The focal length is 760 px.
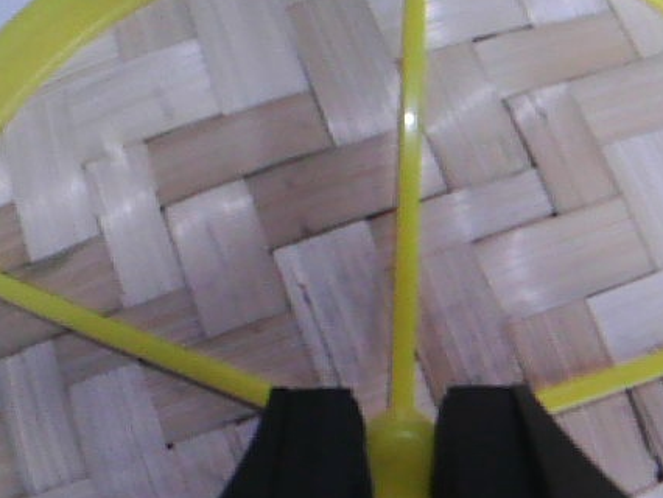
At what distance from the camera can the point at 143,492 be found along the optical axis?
13.7cm

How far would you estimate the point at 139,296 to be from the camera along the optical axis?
5.53 inches

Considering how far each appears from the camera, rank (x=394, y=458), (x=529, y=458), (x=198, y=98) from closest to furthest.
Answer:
(x=529, y=458)
(x=394, y=458)
(x=198, y=98)

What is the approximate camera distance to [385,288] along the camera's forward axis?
5.41 inches

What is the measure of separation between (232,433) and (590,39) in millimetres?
101

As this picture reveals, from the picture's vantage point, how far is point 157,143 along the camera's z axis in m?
0.143

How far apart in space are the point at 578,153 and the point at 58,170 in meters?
0.097

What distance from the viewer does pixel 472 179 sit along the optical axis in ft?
0.461

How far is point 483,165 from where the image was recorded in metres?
0.141

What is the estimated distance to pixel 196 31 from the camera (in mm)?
146

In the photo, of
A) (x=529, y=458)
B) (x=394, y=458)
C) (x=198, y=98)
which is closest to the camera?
(x=529, y=458)

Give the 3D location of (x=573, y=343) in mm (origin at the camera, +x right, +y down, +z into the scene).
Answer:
(44, 17, 137)

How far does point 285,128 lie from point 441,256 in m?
0.037

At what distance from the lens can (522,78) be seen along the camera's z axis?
14.5 centimetres

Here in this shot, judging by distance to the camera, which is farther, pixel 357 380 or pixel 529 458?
pixel 357 380

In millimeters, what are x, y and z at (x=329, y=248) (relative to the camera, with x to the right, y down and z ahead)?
(0, 0, 139)

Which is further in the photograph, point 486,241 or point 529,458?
point 486,241

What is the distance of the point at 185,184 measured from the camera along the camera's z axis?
14.2 centimetres

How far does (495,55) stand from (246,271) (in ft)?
0.206

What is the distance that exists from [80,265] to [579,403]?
0.093m

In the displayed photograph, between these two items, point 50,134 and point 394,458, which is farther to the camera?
point 50,134

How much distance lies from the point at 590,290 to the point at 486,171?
0.095ft

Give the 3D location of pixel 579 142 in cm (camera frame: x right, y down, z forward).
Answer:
(4.7, -2.0, 14.3)
